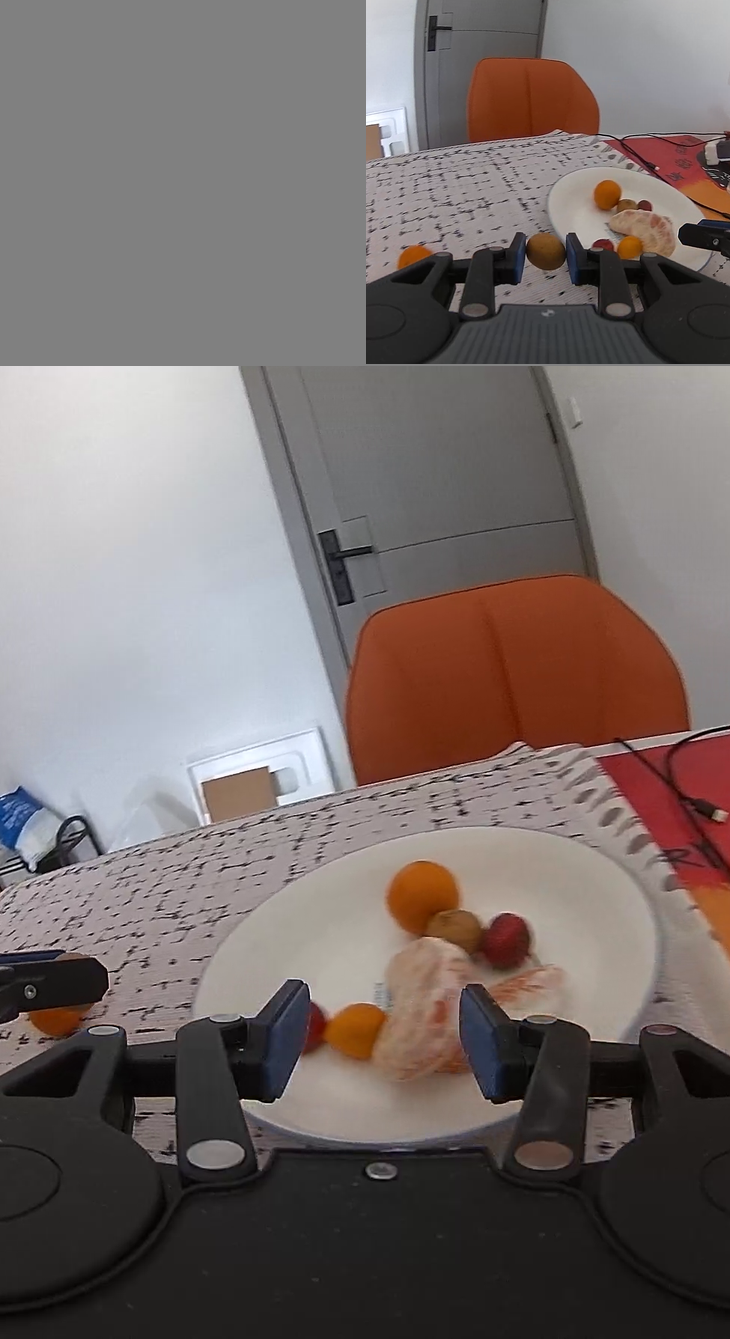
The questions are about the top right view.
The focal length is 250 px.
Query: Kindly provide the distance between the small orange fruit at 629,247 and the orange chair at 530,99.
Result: 65.4 cm
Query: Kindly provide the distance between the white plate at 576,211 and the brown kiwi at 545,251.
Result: 16.9 cm
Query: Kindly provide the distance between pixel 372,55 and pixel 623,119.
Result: 150.4 cm
